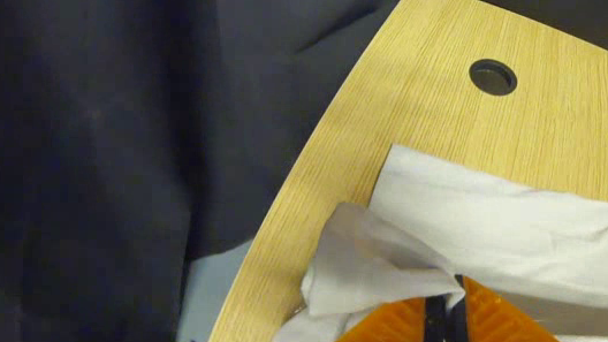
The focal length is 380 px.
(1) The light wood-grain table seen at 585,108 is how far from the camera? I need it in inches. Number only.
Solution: 12.7
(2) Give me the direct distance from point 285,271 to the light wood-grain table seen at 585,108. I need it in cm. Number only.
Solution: 37.6
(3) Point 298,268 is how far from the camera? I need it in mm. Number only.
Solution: 277
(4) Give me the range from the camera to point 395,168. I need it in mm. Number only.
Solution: 306
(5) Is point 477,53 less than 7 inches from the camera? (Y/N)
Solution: N
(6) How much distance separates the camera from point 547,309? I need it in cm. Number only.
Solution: 23.3
